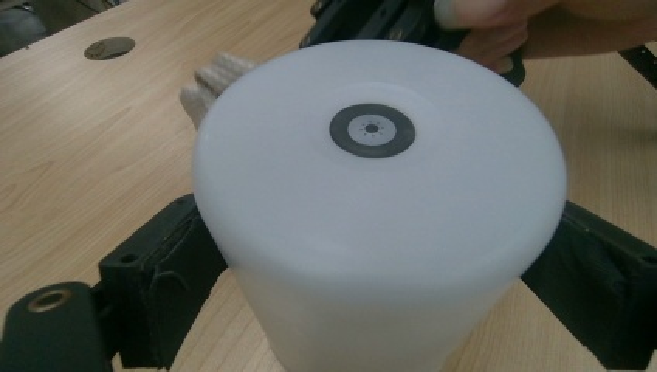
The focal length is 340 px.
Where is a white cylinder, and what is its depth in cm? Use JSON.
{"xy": [380, 233], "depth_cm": 5.1}
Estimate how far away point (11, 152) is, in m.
0.249
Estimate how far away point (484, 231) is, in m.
0.052
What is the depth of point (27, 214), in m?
0.212
